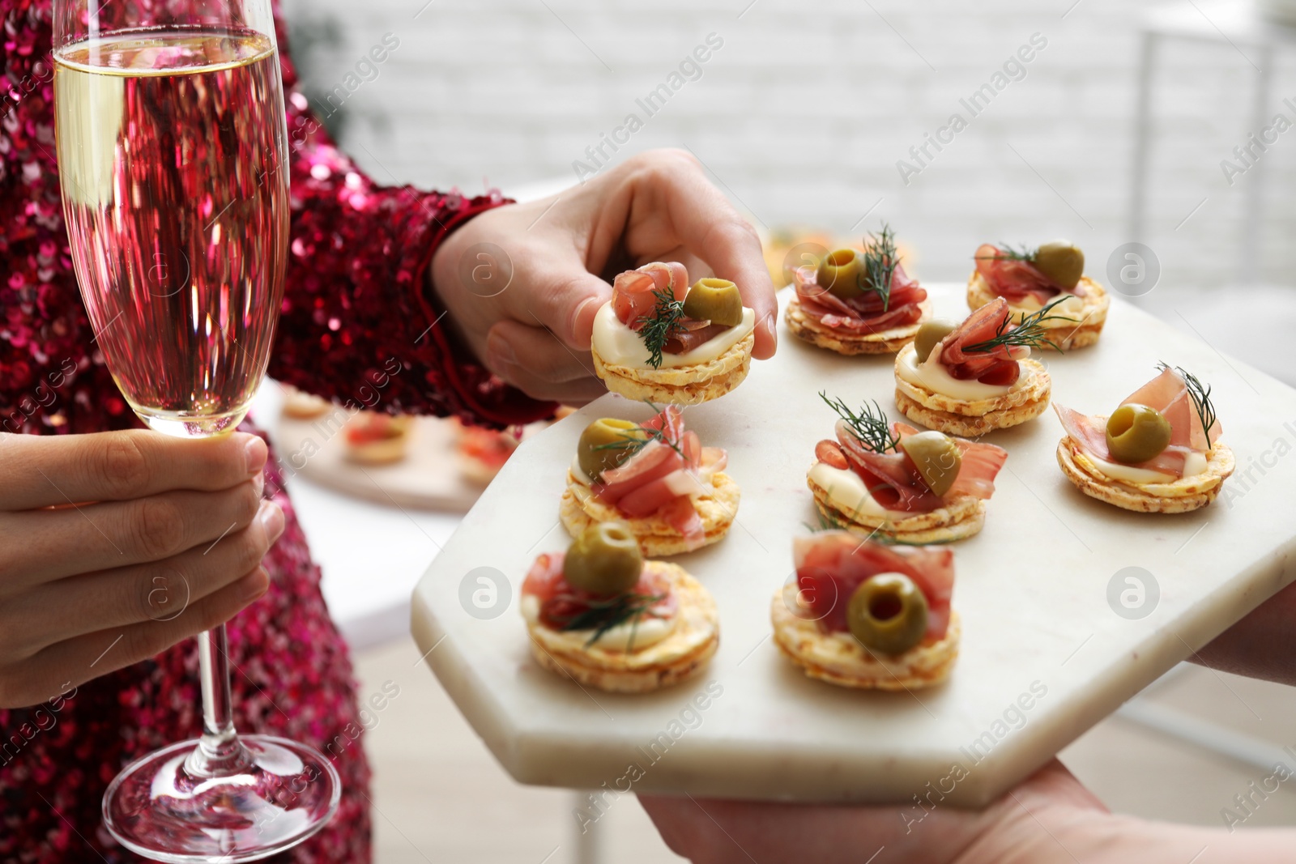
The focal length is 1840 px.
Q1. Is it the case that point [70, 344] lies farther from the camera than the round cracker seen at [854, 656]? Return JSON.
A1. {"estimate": true}

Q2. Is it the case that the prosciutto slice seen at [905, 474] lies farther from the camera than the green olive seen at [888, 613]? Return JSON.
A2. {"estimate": true}

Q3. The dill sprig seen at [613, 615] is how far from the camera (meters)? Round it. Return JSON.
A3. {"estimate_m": 0.48}

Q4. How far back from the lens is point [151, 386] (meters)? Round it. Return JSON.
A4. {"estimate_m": 0.49}

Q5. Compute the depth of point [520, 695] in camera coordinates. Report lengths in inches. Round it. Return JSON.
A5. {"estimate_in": 19}

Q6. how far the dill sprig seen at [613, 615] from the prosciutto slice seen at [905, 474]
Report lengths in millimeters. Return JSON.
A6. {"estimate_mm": 117}

